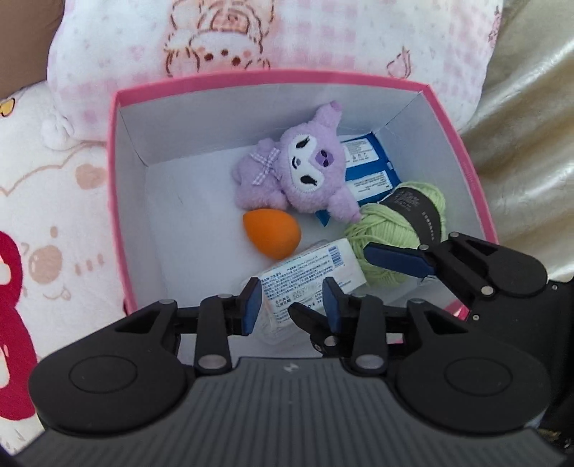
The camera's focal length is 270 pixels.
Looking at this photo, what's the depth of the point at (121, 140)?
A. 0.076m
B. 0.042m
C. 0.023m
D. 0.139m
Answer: D. 0.139m
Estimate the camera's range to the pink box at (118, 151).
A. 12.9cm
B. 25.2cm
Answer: A. 12.9cm
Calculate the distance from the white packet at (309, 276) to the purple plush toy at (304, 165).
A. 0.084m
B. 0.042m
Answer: A. 0.084m
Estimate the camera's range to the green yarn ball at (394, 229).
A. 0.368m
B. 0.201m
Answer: B. 0.201m
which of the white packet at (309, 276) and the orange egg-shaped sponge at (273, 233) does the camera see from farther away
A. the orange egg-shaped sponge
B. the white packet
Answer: A. the orange egg-shaped sponge
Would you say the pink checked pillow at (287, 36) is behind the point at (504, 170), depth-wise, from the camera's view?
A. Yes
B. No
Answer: B. No
